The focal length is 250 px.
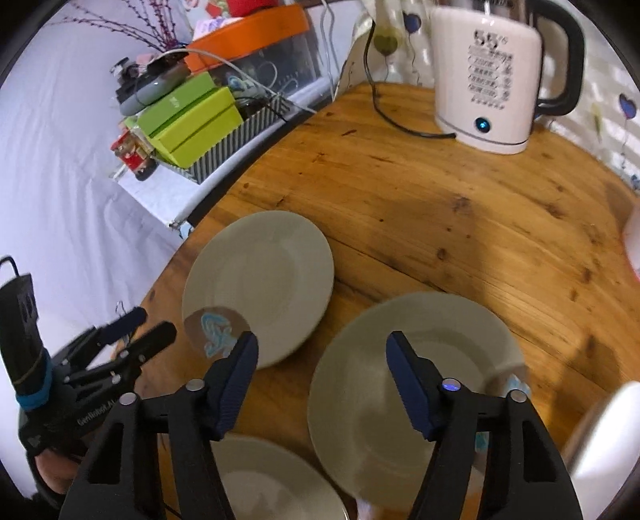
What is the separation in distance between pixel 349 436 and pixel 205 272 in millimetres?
195

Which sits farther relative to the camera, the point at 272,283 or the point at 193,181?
the point at 193,181

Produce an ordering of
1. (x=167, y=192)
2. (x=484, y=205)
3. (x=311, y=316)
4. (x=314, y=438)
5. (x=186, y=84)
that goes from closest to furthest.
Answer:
(x=314, y=438)
(x=311, y=316)
(x=484, y=205)
(x=186, y=84)
(x=167, y=192)

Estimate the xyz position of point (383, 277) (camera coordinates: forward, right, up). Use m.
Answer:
(0.192, 0.051, -0.004)

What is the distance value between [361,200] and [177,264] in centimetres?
23.2

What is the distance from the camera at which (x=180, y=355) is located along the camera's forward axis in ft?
0.69

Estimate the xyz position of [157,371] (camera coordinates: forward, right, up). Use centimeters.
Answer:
(20.8, -17.5, -10.8)

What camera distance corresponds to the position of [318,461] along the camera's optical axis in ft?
0.45

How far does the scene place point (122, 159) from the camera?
1.321ft

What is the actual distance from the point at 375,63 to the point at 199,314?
0.53m

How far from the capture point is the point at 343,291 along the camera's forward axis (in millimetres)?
196

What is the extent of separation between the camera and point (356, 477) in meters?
0.12

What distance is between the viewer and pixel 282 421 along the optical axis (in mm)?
159

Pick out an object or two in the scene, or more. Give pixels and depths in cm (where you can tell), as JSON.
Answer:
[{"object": "round wooden table", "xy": [440, 192], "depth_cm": 21.5}, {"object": "white electric kettle", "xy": [492, 80]}]

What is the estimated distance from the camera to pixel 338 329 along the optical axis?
183 millimetres

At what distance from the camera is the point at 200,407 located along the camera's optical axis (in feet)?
0.21

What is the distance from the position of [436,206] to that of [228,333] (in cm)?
21.9

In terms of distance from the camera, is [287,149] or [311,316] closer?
[311,316]
